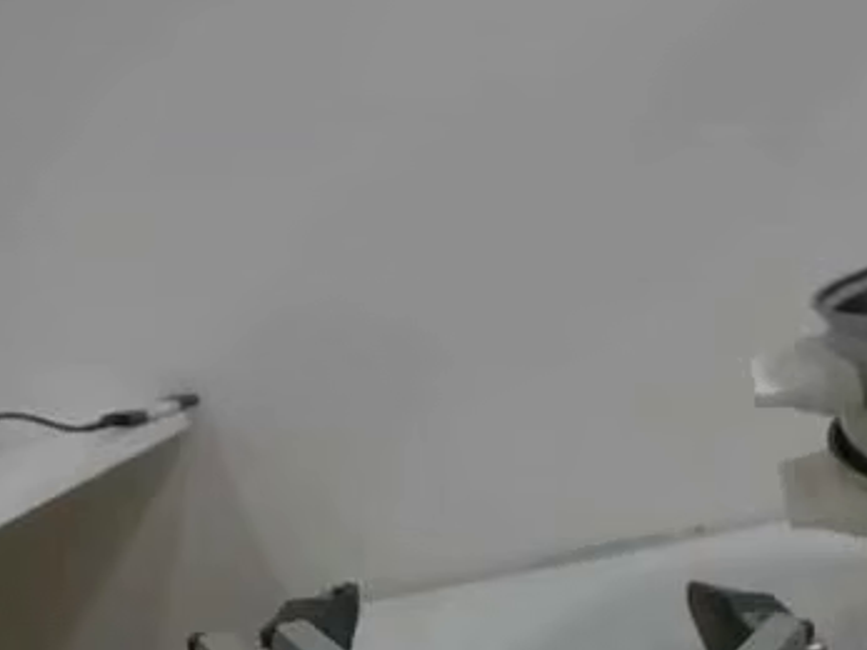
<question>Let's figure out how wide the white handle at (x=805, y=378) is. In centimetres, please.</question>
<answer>4.7 centimetres</answer>
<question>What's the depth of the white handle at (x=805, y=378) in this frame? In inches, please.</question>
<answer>14.4 inches</answer>
